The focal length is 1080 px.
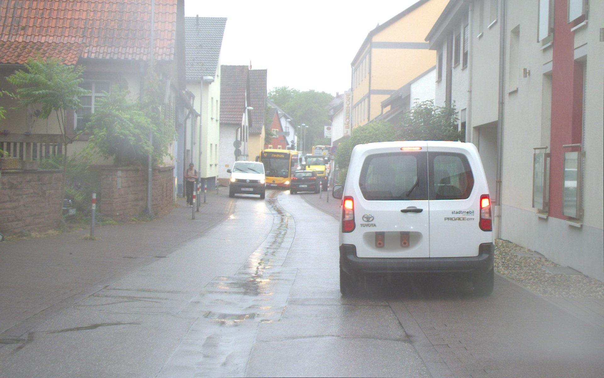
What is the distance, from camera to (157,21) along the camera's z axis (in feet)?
98.9

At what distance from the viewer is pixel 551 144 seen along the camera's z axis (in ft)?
61.0

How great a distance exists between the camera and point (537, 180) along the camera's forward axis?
19.9 m

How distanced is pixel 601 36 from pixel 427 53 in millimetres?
48940

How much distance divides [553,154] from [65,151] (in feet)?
51.5

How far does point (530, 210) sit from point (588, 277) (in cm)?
576

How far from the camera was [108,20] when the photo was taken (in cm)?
2995

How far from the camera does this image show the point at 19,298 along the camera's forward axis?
11692 mm

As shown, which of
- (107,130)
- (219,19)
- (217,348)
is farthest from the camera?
(219,19)

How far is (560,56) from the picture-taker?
59.0 feet

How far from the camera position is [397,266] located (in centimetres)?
1183

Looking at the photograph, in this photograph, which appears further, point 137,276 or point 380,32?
point 380,32

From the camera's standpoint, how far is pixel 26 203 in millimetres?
20119

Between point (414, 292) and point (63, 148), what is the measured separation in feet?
58.2

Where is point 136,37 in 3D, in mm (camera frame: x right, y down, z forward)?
(-4481, -3999, 29526)

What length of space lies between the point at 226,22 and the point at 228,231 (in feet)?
152

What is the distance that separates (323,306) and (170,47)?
1878 centimetres

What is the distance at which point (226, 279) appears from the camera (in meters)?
14.6

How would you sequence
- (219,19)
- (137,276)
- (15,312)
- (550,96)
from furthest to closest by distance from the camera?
(219,19) > (550,96) > (137,276) > (15,312)

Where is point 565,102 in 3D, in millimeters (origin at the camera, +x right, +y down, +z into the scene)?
(4284, -1319, 17388)

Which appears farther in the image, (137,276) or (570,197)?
(570,197)

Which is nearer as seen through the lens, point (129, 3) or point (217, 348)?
point (217, 348)

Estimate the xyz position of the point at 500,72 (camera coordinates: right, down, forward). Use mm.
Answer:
(4751, -2633, 25511)
